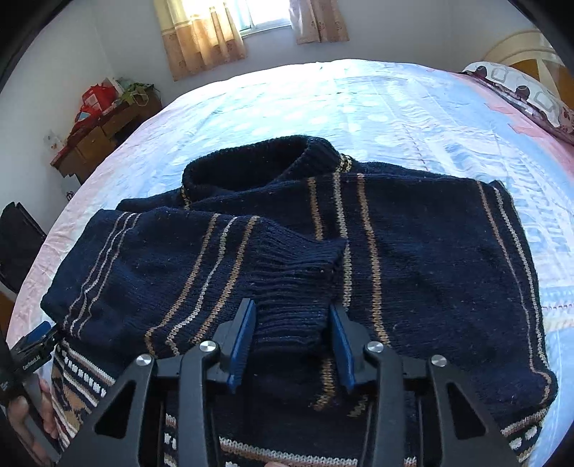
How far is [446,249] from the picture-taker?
11.7cm

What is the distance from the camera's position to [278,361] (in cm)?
10.0

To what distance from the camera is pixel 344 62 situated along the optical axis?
667mm

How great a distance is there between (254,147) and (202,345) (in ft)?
0.507

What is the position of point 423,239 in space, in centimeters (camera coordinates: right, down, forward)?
(8.9, -0.6, 12.6)

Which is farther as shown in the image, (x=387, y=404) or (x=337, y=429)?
(x=337, y=429)

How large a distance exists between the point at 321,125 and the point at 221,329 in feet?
0.921

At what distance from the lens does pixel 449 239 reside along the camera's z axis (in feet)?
0.395

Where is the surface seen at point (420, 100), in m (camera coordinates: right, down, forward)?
(0.257, -0.287, 0.297)

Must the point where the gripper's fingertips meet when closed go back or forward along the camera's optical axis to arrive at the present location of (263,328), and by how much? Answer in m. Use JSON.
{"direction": "back", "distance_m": 0.021}

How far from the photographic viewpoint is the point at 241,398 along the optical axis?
0.095m

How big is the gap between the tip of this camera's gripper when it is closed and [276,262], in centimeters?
2.9

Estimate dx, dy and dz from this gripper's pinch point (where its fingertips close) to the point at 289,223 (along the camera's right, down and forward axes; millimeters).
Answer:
(-1, -53, 22)

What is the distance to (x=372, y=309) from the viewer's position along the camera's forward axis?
0.109 m

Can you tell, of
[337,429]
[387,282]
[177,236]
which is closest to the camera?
[337,429]

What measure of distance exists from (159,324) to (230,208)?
10.0 centimetres

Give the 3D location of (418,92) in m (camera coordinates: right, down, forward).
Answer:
(0.283, -0.339, 0.326)

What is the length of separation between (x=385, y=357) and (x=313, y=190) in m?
0.119

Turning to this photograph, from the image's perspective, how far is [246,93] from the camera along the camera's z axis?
0.458 m

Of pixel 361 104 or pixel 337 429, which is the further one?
pixel 361 104

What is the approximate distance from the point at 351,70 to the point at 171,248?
73.5 cm

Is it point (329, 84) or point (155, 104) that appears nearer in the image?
point (329, 84)

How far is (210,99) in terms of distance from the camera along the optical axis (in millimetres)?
526

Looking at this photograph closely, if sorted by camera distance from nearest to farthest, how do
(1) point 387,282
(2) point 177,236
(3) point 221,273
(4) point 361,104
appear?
(1) point 387,282, (3) point 221,273, (2) point 177,236, (4) point 361,104

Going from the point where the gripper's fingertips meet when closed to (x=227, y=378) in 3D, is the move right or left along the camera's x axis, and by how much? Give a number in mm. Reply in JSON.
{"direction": "left", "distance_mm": 22}

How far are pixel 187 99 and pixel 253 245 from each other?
932mm

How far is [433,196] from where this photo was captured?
13.1cm
